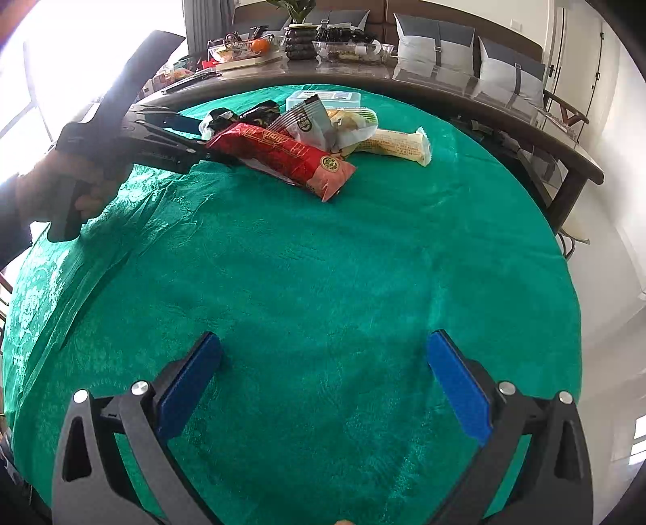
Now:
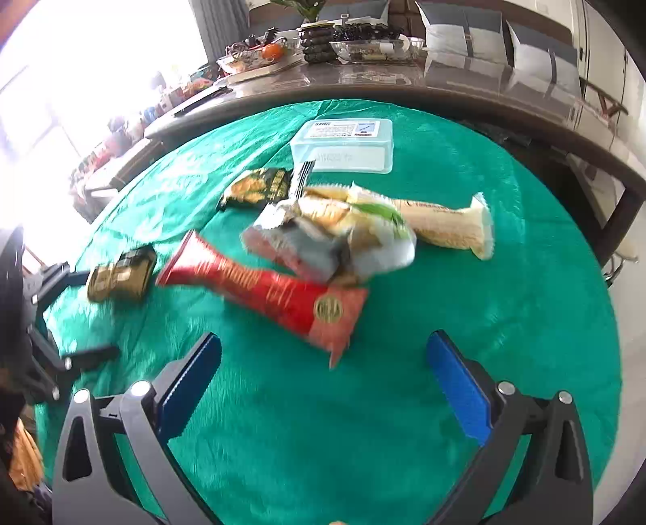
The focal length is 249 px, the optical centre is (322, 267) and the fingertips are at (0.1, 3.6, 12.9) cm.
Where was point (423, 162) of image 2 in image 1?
[384, 121]
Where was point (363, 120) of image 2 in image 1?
[339, 92]
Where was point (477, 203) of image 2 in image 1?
[419, 132]
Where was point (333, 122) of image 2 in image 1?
[317, 91]
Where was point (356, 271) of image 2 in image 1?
[343, 145]
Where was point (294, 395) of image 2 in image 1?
[296, 222]
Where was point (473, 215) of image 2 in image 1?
[416, 137]
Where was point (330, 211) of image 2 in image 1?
[328, 110]
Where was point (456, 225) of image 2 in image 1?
[404, 140]
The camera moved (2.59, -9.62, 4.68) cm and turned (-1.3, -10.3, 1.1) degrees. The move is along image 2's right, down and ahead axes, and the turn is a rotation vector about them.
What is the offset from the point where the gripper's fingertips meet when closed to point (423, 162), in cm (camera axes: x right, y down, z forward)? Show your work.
Match in image 1: (384, 121)
Lens distortion: too large to triangulate
Depth by eye ≈ 20.1 cm
Right of the camera ≈ 9.3 cm
Down from the camera ≈ -9.6 cm
From the fingertips = (right, down, depth) - fingertips = (9.3, -9.6, 20.1) - (0.1, 3.6, 12.9) = (9.2, -13.2, 7.2) cm
Between the fingers? no
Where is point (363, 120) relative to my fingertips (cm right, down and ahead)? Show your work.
Match in image 1: (339, 92)
Lens distortion: too large to triangulate
Depth by eye ≈ 20.8 cm
Right of the camera ≈ 4.0 cm
Down from the camera ≈ -14.2 cm
From the fingertips = (right, down, depth) - fingertips = (4.0, -14.2, 20.8) - (0.1, 3.6, 12.9) = (3.9, -17.8, 7.9) cm
Between the fingers? no
